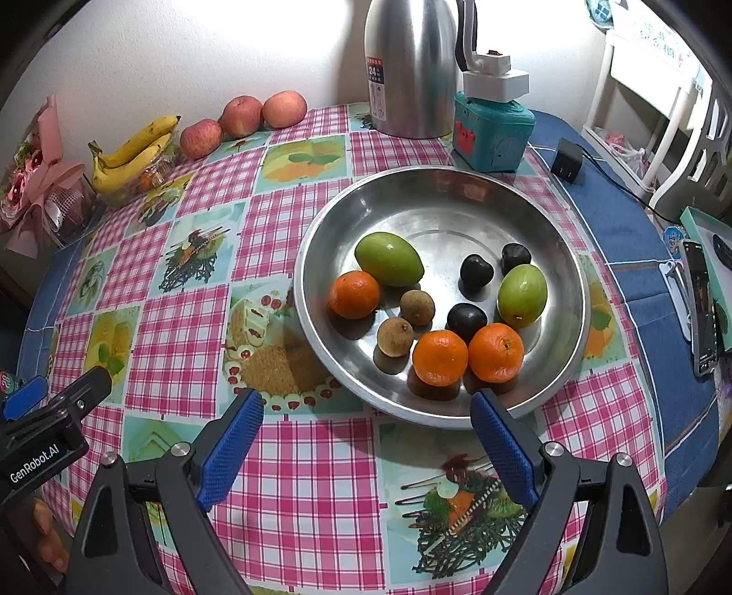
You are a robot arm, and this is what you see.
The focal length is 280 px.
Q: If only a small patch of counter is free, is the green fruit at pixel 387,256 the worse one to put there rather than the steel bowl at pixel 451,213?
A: No.
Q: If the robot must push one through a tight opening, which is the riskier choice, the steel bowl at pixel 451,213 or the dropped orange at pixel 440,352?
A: The steel bowl.
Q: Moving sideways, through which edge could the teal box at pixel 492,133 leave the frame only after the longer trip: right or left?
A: Left.
